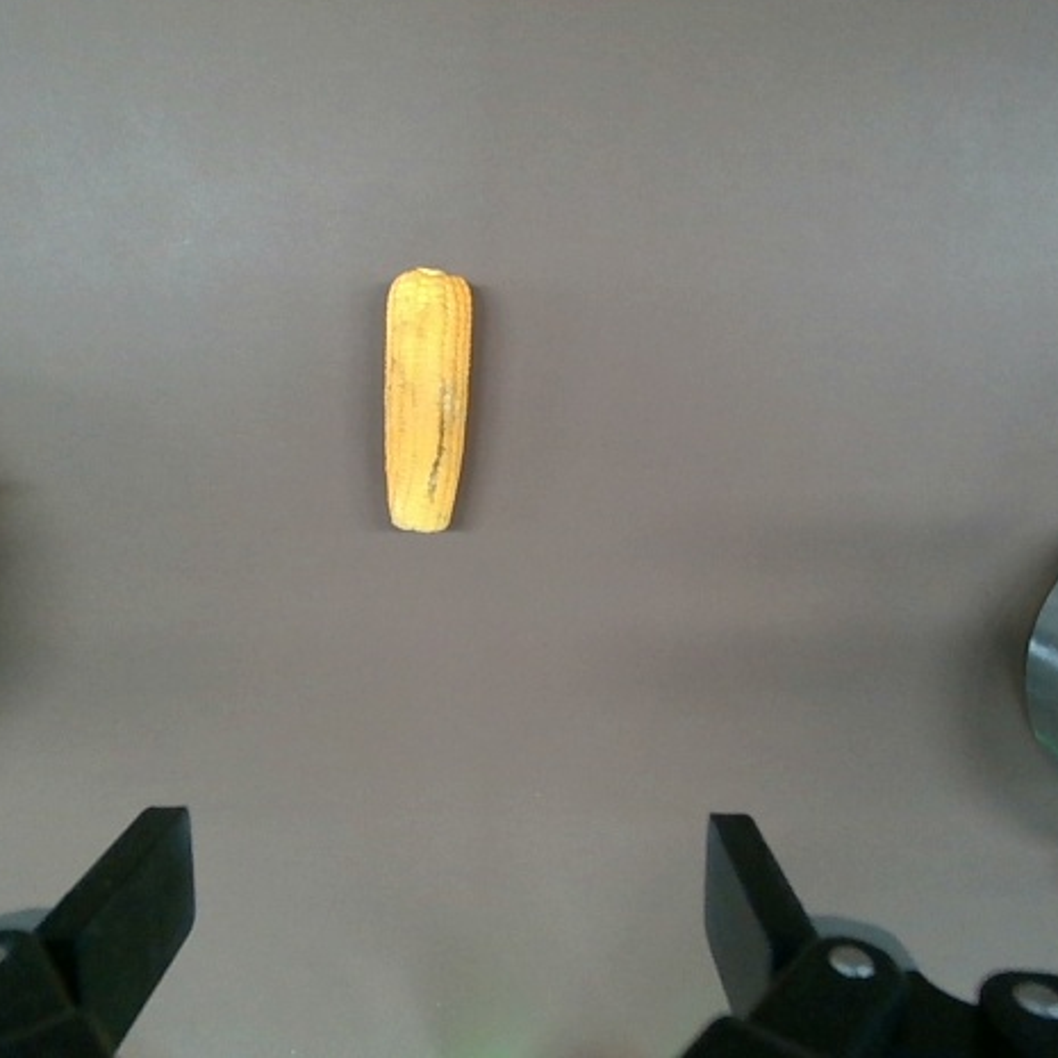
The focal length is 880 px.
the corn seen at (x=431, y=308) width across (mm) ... 48
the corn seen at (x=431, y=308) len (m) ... 0.153
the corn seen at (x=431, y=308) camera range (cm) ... 49.6
